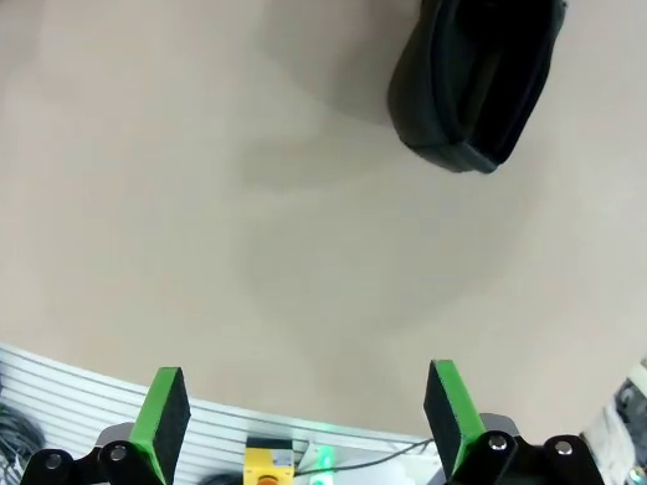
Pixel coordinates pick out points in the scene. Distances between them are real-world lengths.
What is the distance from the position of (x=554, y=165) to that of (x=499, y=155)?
0.442 feet

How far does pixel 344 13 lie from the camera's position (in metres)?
0.26

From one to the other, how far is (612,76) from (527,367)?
0.29 m

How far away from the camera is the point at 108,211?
0.31 meters

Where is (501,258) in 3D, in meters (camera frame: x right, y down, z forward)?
(0.149, 0.013, 0.357)

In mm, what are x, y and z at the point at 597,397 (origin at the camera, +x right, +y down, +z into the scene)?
(343, 190, 463)

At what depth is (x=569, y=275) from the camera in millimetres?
371

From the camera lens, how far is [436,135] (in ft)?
0.73

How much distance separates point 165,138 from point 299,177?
98 millimetres

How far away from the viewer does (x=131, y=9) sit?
0.25 m

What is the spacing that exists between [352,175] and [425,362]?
0.20m

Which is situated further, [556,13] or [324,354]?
[324,354]

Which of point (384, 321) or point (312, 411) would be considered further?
point (312, 411)

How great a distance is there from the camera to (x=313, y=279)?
35.3 cm

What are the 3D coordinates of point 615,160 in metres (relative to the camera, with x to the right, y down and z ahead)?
(0.248, -0.069, 0.321)

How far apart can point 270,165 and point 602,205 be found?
28.4cm

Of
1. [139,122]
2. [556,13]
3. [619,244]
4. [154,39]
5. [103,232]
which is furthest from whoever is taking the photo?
[619,244]

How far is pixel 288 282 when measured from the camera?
0.35 meters

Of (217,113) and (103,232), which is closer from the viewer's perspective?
(217,113)

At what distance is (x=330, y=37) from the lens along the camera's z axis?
0.886ft

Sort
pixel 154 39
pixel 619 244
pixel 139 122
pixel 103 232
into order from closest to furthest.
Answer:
pixel 154 39, pixel 139 122, pixel 103 232, pixel 619 244

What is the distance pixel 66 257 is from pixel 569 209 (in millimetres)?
421

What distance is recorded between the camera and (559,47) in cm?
27.7
